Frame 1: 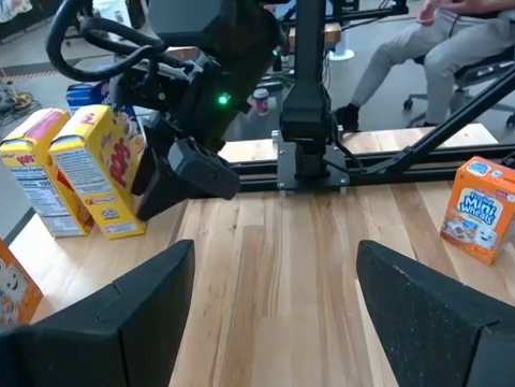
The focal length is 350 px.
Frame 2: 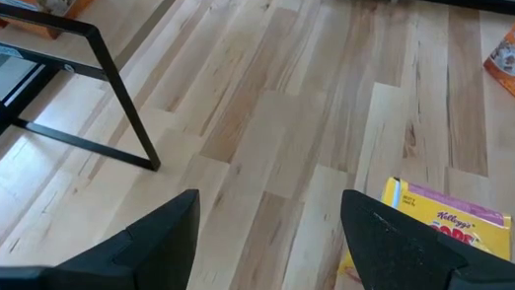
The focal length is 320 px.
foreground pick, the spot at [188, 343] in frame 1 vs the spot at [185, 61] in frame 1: the spot at [185, 61] in frame 1
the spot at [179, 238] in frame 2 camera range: 0.081 m
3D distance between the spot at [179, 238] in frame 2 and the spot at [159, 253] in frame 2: 0.013 m
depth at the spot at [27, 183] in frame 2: 0.335 m
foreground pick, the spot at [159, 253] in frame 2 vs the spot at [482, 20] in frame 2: the spot at [159, 253] in frame 2
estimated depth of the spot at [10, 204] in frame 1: 2.283 m
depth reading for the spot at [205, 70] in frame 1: 0.286 m
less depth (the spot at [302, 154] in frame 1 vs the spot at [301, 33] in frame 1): the spot at [301, 33] in frame 1
